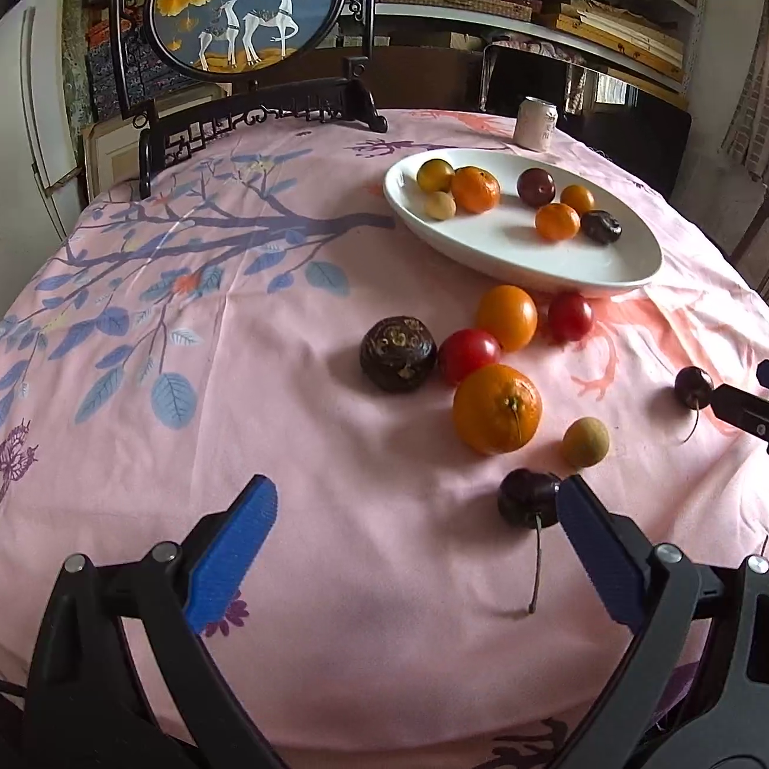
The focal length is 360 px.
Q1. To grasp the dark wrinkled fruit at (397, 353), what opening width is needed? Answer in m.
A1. 0.040 metres

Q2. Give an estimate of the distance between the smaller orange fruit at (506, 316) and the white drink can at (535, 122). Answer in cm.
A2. 47.7 centimetres

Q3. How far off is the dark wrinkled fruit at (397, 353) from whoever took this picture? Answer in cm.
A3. 17.6 centimetres

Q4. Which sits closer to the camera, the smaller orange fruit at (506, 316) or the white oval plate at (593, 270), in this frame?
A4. the smaller orange fruit

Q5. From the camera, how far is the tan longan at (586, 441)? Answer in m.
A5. 0.153 metres

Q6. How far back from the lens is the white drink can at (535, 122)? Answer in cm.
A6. 45.5 centimetres

